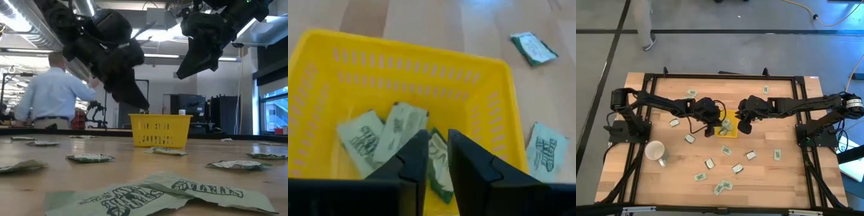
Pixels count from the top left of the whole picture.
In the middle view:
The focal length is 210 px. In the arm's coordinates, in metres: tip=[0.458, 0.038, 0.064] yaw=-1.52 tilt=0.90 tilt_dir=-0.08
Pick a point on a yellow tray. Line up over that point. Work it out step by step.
Yellow tray: at (304, 94)
Where the gripper would land: (414, 169)
Gap right in the picture ≈ -0.082 m
Gap up in the picture ≈ 0.038 m
Picture right, in the arm's axes = (cos(yaw), sin(yaw)) = (cos(-1.52), sin(-1.52)) = (0.051, -0.999)
Picture up, in the arm's axes = (-sin(yaw), cos(yaw)) = (0.999, 0.051)
Move = gap right × picture right + gap up × picture up = -0.082 × (0.051, -0.999) + 0.038 × (0.999, 0.051) = (0.034, 0.084) m
New position = tip + move = (0.458, 0.038) + (0.034, 0.084) = (0.492, 0.122) m
Length of the move = √(0.034² + 0.084²) = 0.091 m
Lined up before moving (within 0.02 m)? 0.091 ≥ 0.02, so no
